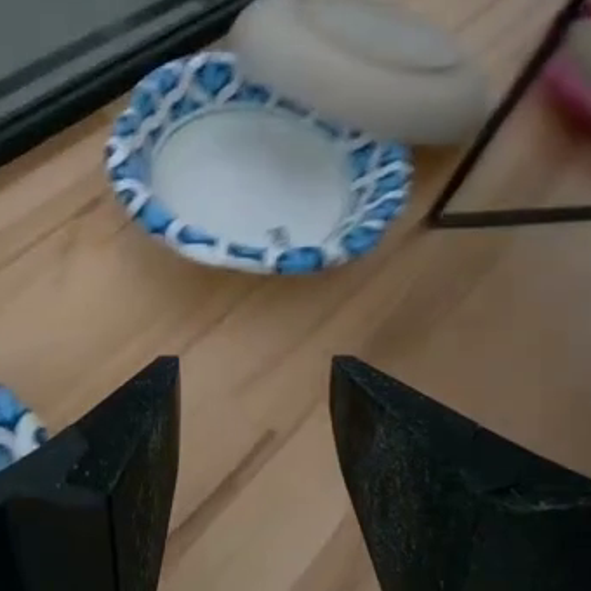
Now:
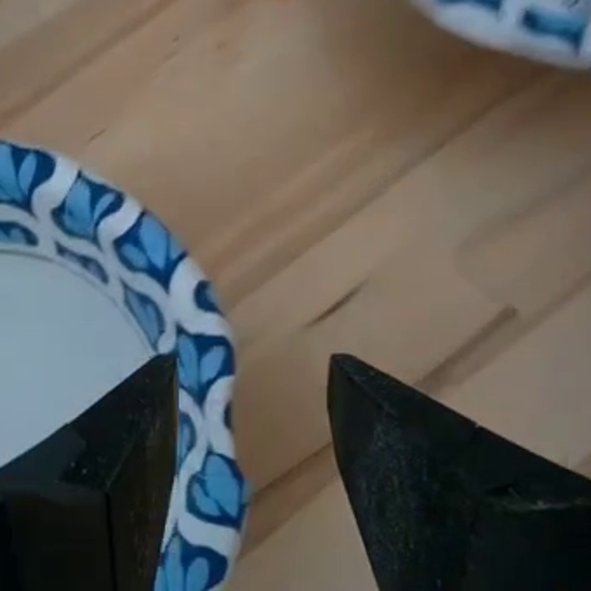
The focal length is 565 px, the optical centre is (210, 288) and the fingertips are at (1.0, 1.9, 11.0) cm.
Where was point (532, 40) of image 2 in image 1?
[236, 261]
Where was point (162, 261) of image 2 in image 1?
[10, 414]
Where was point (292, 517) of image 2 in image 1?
out of view
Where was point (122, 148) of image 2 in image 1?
out of view
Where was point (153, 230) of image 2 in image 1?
[5, 395]
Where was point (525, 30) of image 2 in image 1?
[231, 256]
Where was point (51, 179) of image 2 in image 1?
out of view
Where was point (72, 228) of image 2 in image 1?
out of view
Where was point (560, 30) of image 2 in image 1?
[249, 254]
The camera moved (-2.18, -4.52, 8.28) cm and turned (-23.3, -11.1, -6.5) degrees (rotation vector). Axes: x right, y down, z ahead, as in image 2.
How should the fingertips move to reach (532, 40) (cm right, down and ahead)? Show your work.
In image 1: (236, 261)
Lens distortion: small
Without the rotation = (236, 261) rotated by (23.3, 11.1, 6.5) degrees = (377, 18)
Parallax in x = 377 - 532 = -155 px
Pixels from centre = 377 - 210 = 167 px
Depth = (focal length × move right - pixels from centre × move ahead) / parallax = (565 × (-2.18) - 167 × 8.28) / (-155) = (-1231.7 - 1382.76) / (-155) = -2614.46 / (-155) = 16.9 cm
Right of the camera ≈ 9.8 cm
Down from the camera ≈ -7.5 cm
Offset = (right, down, depth) - fingertips = (9.8, -7.5, 16.9) - (1.0, 1.9, 11.0) = (8.8, -9.4, 5.9) cm
Would the fingertips close on that exact spot? no
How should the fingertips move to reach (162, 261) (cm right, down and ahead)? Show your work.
In image 1: (10, 414)
Lens distortion: small
Without the rotation = (10, 414) rotated by (23.3, 11.1, 6.5) degrees = (128, 164)
Parallax in y = 164 - 261 = -97 px
Pixels from centre = 164 - 288 = -124 px
Depth = (focal length × move down - pixels from centre × move ahead) / parallax = (565 × (-4.52) - (-124) × 8.28) / (-97) = (-2553.8 - (-1026.72)) / (-97) = -1527.08 / (-97) = 15.7 cm
Right of the camera = (x - centre x) × depth / focal length = (162 - 210) × 15.7 / 565 = -1.3 cm
Down from the camera = (y - centre y) × depth / focal length = (261 - 288) × 15.7 / 565 = -0.8 cm
Offset = (right, down, depth) - fingertips = (-1.3, -0.8, 15.7) - (1.0, 1.9, 11.0) = (-2.3, -2.7, 4.7) cm
Would the fingertips close on that exact spot? no
